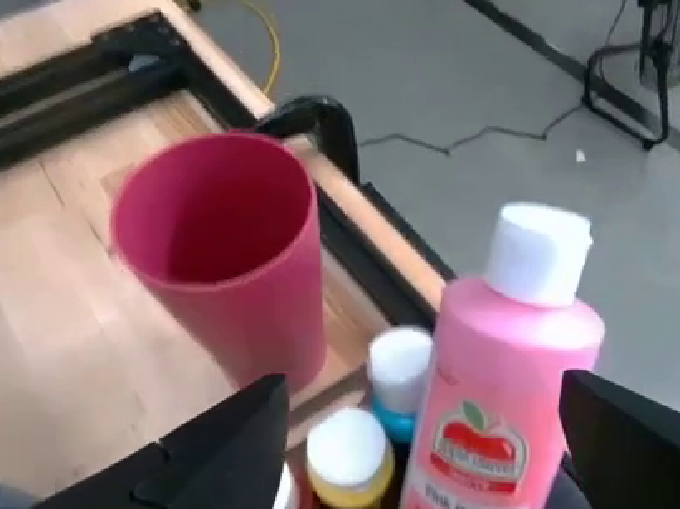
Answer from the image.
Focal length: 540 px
If a level laser beam moves upward across the image from its bottom, which of the pink paint bottle at [496, 435] or the pink cup at [224, 257] does it cross first?
Answer: The pink paint bottle.
Pushing the pink paint bottle at [496, 435] in a straight line until it touches the pink cup at [224, 257]: which way does the pink paint bottle at [496, 435] travel in the camera's view, left or right?
Answer: Left.
Ignoring the half of the frame that the pink cup at [224, 257] is in, which half remains to look at, right or left?
Answer: Right.
Should a rope on the pink paint bottle at [496, 435] be pulled leftwards to centre it in the frame?
Answer: Yes.
Suppose the pink cup at [224, 257] were placed in the pink paint bottle at [496, 435]'s spot. Would it appear smaller in the camera image than it does now?
Answer: No.
